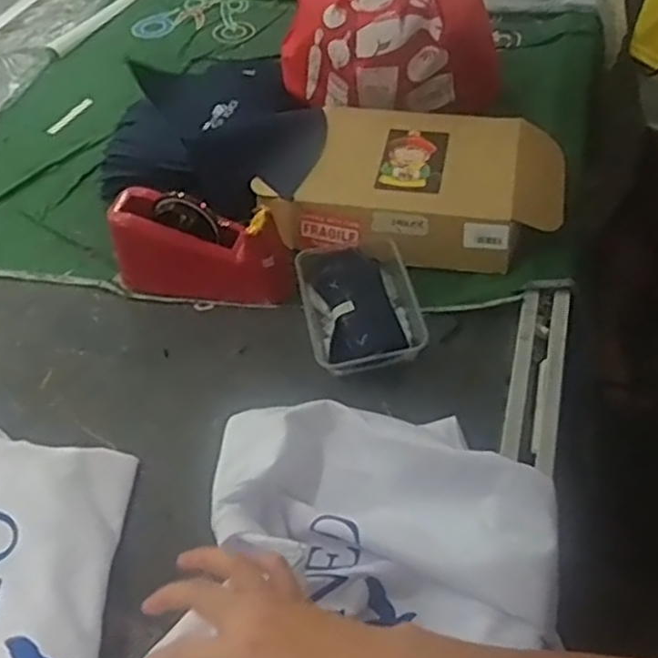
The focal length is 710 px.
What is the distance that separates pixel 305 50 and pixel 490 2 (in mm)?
496

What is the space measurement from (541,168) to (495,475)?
414 mm

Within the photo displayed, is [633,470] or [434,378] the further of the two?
[633,470]

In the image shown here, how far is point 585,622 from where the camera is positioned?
150.8 cm

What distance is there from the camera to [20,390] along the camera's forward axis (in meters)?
0.771

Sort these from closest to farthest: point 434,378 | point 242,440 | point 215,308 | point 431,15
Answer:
point 242,440 → point 434,378 → point 215,308 → point 431,15

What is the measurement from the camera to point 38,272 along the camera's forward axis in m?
0.893

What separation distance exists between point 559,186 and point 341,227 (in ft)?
0.890

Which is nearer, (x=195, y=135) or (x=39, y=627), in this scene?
(x=39, y=627)

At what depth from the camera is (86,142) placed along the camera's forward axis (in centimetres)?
107.4

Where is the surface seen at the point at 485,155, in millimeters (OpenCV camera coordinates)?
(196, -217, 872)

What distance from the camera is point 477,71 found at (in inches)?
41.03

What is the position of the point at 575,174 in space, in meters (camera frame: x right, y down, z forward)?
(0.513, -0.322, 1.445)

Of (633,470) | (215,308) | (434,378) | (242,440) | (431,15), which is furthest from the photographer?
(633,470)

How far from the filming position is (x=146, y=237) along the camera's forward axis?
2.657 ft

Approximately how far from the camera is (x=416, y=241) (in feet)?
2.693

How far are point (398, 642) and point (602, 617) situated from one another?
1302 millimetres

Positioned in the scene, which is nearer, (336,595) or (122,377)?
(336,595)

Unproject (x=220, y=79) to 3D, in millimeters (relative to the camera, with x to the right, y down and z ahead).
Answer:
(-155, -358, 1016)

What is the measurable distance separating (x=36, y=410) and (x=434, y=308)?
435 millimetres

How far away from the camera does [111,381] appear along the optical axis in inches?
30.64

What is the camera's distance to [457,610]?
0.580 m

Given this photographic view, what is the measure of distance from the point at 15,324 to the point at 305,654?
589 millimetres
